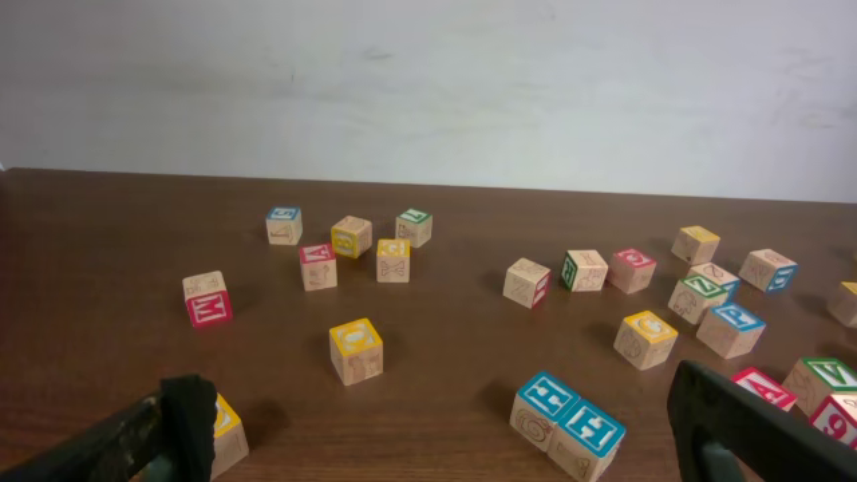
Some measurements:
Input: Judging by the image, how wide do you think the wooden block near (647, 336) is, in cm? Digits only.
Output: 4.4
Input: What distance is the wooden block near (647, 336) from the camera at, in cm? Digits only.
Output: 33.1
